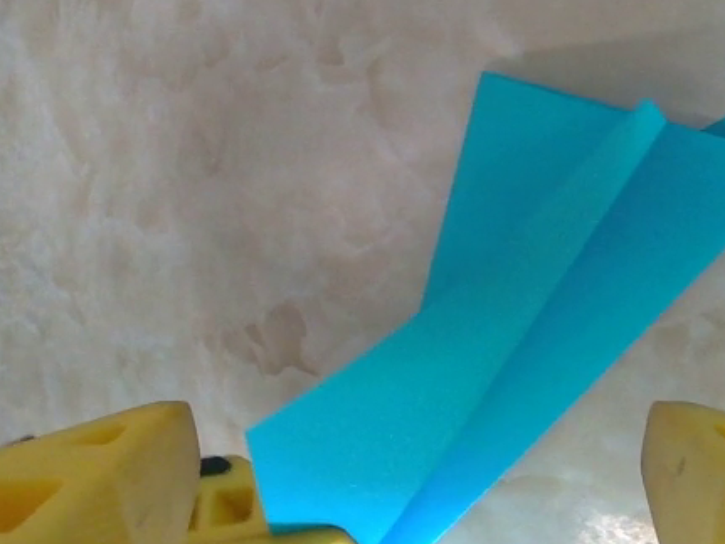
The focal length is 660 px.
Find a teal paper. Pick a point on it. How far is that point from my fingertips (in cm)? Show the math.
Where the fingertips would meet: pixel (421, 436), depth: about 9.3 cm
Teal paper: pixel (591, 208), depth: about 14.2 cm
Ahead = object depth - fingertip depth = 14.2 - 9.3 = 4.9 cm
Right of the fingertips: about 3.7 cm
Down from the fingertips: about -3.1 cm
Straight-line distance = sqrt(ahead^2 + right^2 + down^2) = sqrt(4.9^2 + 3.7^2 + (-3.1)^2) = 6.9 cm
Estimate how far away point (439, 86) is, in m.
0.19
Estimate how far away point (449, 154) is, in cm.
19.1
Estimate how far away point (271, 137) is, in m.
0.25
